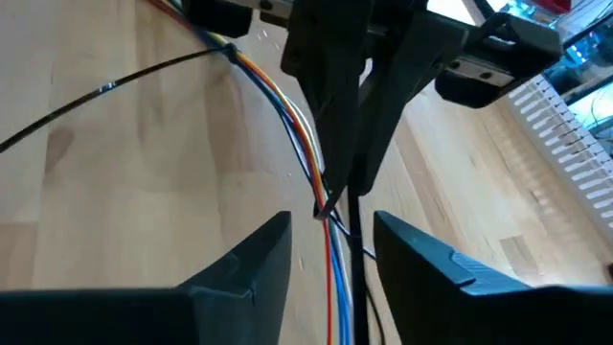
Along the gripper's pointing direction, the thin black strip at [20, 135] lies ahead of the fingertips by 0.06m.
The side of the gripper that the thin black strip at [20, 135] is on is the left.
